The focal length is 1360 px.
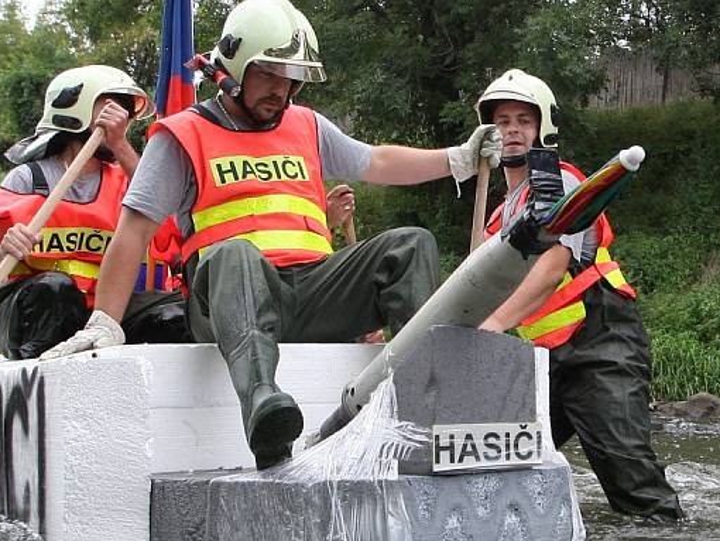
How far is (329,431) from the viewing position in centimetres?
477

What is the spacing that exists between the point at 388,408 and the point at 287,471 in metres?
0.51

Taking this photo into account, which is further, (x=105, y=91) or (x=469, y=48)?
(x=469, y=48)

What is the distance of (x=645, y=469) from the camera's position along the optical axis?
6030 millimetres

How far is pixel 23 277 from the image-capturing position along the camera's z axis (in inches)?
273

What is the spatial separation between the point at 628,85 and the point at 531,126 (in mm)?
18959

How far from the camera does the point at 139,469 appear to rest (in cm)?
517

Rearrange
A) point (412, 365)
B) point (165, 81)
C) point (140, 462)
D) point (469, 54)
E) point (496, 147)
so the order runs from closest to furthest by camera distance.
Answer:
point (412, 365) < point (140, 462) < point (496, 147) < point (165, 81) < point (469, 54)

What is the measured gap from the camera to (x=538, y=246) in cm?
404

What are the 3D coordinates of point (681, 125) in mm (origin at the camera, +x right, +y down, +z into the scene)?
(5398, -2442, 23264)

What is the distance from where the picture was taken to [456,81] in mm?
20372

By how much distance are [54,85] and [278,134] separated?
2.10 metres

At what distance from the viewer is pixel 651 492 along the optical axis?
6013mm

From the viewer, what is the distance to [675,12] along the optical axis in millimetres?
19218

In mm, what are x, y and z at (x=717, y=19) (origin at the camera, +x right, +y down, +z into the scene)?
(4917, -3452, 19081)

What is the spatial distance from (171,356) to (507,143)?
1977mm

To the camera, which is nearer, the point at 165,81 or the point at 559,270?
the point at 559,270

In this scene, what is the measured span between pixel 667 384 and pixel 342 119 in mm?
9776

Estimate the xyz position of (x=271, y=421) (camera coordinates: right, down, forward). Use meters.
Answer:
(-0.29, 0.50, 4.51)

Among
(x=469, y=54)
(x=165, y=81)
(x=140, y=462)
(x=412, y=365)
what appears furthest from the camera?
(x=469, y=54)

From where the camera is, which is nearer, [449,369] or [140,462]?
[449,369]

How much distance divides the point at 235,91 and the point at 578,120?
15209mm

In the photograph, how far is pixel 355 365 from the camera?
18.3 ft
